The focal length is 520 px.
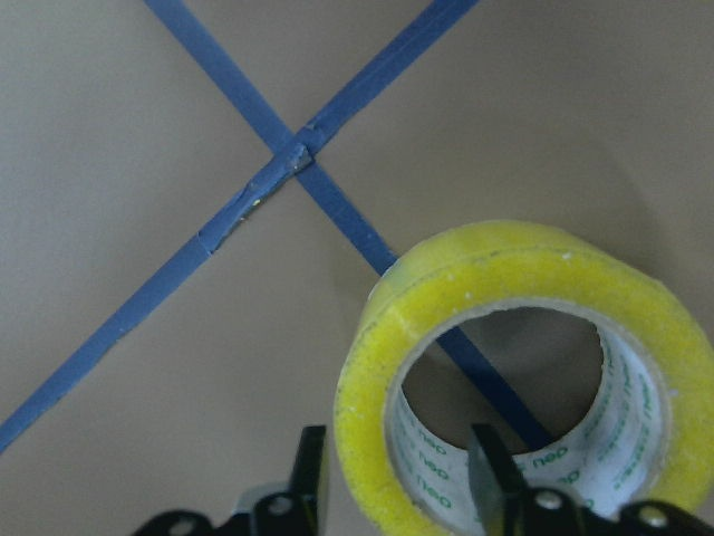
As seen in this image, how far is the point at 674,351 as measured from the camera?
0.141 m

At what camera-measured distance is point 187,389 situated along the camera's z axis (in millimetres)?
216

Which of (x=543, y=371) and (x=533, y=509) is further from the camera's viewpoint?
(x=543, y=371)

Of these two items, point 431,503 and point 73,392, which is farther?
point 73,392

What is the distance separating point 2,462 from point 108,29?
0.645 ft

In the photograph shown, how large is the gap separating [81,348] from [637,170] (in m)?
0.224

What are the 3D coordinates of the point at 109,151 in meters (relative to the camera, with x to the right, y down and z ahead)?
(-0.094, -0.044, 0.195)

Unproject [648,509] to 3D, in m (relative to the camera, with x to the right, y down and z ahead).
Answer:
(0.058, 0.049, 0.104)

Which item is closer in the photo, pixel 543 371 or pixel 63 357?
pixel 543 371

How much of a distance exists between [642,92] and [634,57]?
0.037 feet

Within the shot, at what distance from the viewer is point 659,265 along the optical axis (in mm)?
182

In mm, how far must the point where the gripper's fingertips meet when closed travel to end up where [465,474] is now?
47

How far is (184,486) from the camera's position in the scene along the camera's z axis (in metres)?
0.228

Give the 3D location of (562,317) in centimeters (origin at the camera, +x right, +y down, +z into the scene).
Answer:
(7.5, 1.8, 19.1)

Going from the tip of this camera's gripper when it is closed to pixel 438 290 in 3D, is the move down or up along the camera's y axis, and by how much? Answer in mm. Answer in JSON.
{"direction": "up", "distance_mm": 51}

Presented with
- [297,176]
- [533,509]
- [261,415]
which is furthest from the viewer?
[261,415]

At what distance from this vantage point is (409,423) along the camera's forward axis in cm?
19.5

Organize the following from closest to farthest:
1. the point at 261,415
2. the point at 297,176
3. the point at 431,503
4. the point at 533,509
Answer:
1. the point at 533,509
2. the point at 431,503
3. the point at 297,176
4. the point at 261,415

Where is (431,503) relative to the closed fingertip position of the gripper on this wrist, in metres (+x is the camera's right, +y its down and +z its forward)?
(0.011, 0.018, 0.007)

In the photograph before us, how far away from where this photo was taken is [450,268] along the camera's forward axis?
0.469 ft

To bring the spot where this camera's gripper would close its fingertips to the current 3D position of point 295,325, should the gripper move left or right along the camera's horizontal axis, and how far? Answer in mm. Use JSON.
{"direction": "left", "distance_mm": 37}

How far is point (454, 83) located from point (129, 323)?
15.6cm

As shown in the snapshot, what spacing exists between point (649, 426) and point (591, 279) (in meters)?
0.055

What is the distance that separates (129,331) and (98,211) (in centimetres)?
4.9

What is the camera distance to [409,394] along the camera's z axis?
0.670 feet

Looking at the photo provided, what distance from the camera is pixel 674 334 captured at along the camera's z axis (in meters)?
0.140

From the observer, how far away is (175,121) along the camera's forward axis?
0.621 ft
